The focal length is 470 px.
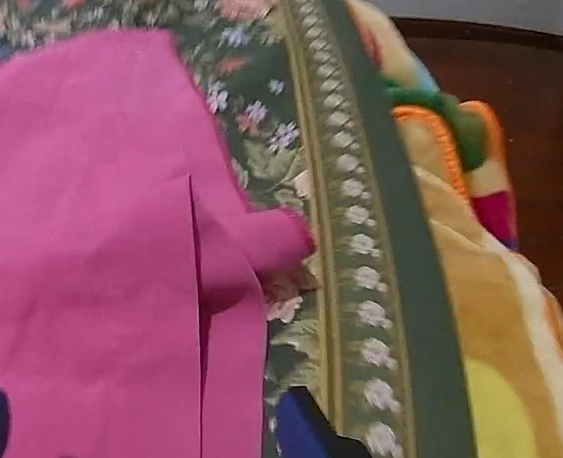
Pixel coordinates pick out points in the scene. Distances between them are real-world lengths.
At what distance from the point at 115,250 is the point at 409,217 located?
0.152 m

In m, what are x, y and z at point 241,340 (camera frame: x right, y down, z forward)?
(-0.015, 0.043, 0.178)

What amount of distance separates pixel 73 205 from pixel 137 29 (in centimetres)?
19.1

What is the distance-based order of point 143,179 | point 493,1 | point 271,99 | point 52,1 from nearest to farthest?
point 143,179 < point 271,99 < point 52,1 < point 493,1

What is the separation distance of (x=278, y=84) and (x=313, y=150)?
63 millimetres

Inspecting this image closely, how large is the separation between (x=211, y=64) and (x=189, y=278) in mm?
202

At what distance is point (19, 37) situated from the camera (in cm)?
33.3

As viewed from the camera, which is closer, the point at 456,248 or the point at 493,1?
the point at 456,248

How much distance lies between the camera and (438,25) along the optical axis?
1681 millimetres

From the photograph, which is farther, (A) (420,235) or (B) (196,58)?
(B) (196,58)

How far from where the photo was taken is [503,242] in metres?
0.292

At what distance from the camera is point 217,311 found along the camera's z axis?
0.179 metres

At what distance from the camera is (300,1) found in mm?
387

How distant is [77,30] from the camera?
0.365 metres

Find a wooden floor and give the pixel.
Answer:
[558, 132]

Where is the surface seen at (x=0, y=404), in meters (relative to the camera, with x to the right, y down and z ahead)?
(-0.061, 0.039, 0.086)

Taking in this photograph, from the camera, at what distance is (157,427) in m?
0.147

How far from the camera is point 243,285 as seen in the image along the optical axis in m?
0.183
